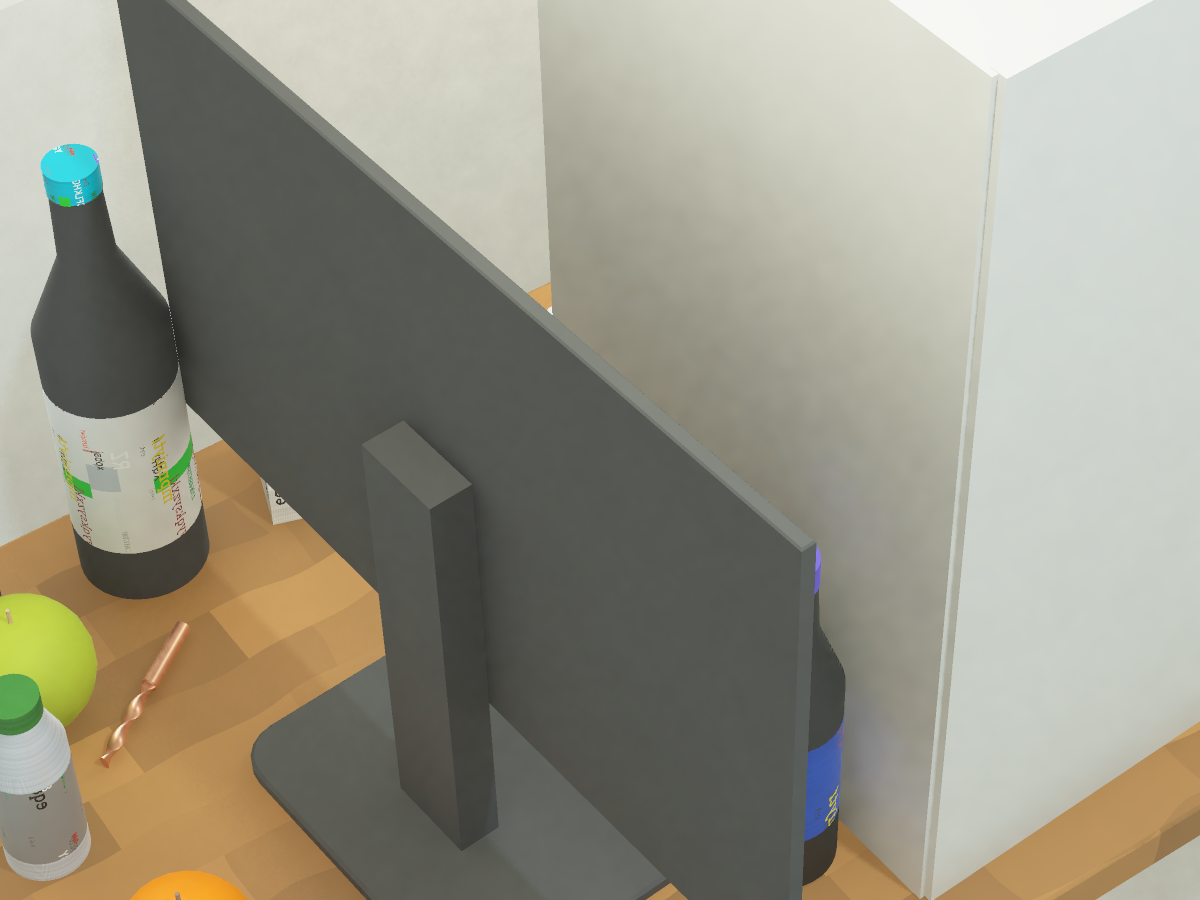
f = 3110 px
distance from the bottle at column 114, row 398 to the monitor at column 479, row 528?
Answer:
0.28 m.
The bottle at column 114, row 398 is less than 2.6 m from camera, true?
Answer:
Yes.
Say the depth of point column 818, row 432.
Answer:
1.49 m.
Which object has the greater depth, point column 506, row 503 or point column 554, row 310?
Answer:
Point column 554, row 310.
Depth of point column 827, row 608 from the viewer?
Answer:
1.57 m.
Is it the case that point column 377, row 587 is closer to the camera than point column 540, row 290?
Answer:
Yes.
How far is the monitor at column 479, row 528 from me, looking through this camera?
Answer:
1.49 m.
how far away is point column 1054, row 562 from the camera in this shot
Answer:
1.50 m.
